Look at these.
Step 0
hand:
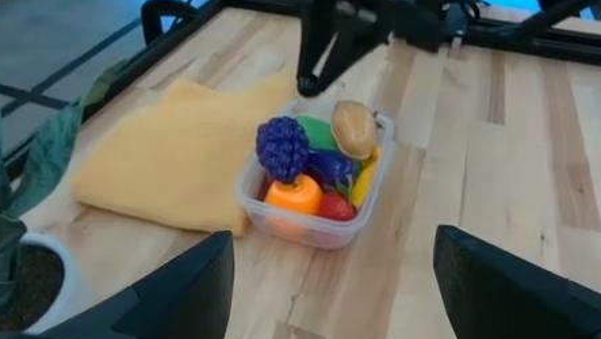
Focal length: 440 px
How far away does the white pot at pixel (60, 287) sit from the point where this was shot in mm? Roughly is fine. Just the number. 284
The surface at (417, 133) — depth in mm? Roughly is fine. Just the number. 537
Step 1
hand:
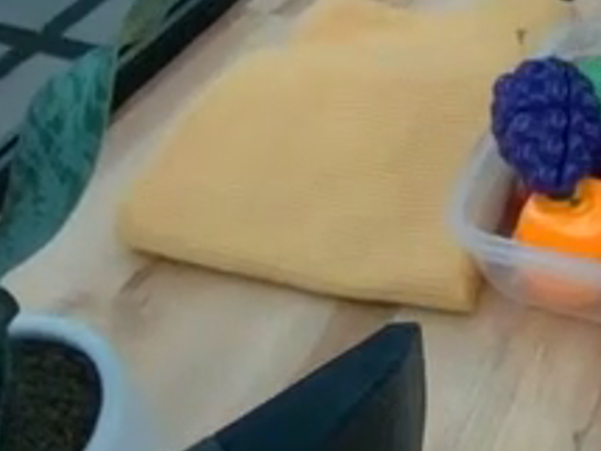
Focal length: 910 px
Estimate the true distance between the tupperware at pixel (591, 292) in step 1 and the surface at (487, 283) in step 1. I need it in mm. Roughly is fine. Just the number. 62
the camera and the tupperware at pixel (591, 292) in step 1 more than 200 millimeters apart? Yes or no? yes
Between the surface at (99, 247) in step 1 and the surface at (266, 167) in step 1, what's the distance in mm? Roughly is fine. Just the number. 92
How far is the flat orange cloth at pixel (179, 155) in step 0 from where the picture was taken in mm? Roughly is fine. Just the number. 454
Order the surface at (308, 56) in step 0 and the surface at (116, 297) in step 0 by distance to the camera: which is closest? surface at (116, 297) in step 0
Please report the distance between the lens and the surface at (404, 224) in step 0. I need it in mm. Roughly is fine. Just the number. 426
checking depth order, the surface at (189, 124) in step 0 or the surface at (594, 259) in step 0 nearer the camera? surface at (594, 259) in step 0
